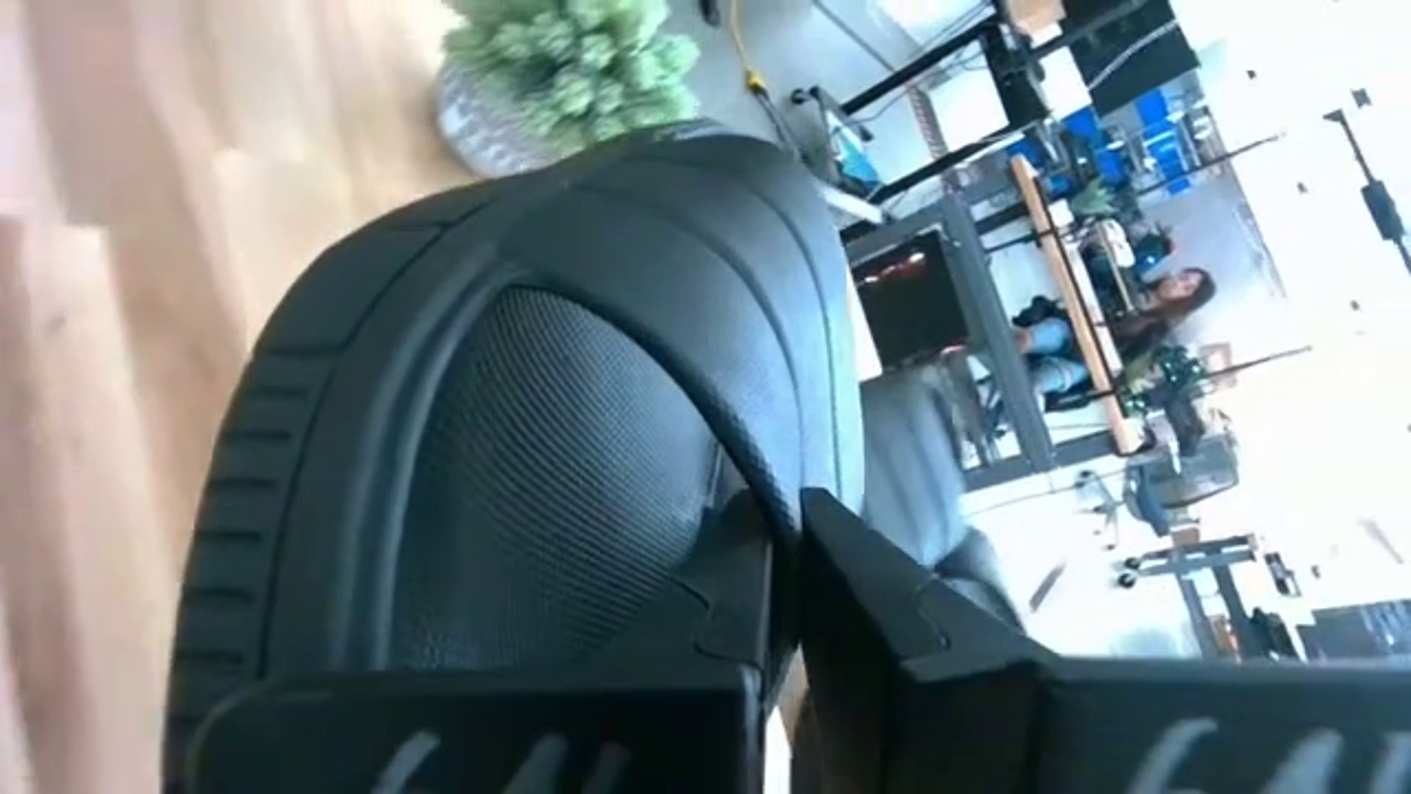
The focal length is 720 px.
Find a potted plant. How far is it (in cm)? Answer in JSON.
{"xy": [565, 69], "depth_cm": 36.9}
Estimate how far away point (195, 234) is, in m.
0.302
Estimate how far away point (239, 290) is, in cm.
30.9
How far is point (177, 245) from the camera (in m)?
0.295
